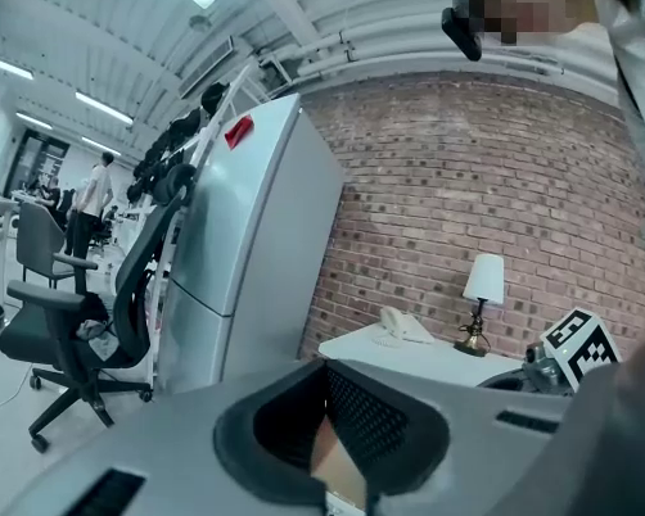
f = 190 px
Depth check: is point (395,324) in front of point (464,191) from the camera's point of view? Yes
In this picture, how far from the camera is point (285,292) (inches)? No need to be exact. 32 in
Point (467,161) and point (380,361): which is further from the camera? Point (467,161)
